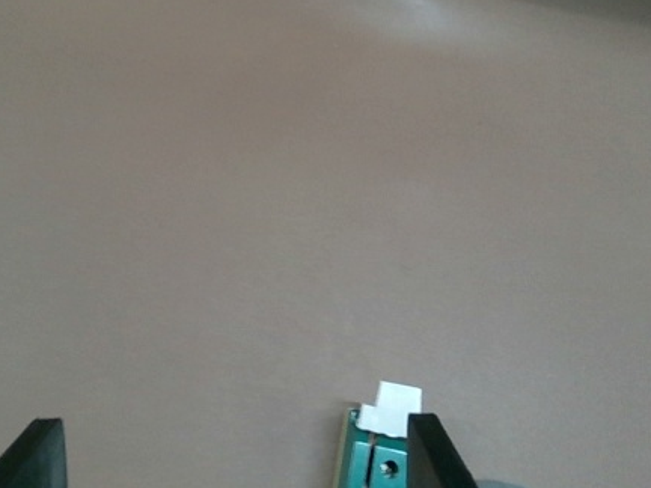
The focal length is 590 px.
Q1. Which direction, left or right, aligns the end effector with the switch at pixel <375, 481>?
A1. right

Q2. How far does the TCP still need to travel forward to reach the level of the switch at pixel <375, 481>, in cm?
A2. 12.1

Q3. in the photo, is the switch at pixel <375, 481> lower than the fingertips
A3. yes

